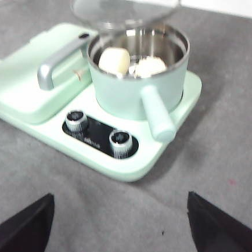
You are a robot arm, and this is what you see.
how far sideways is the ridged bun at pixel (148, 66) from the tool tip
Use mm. Close to 44 mm right.
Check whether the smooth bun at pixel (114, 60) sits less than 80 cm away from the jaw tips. Yes.
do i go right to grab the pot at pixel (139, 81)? Yes.
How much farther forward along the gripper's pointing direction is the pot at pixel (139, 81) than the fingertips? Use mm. Something like 256 mm.
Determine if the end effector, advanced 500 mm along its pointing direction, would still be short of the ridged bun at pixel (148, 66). No.
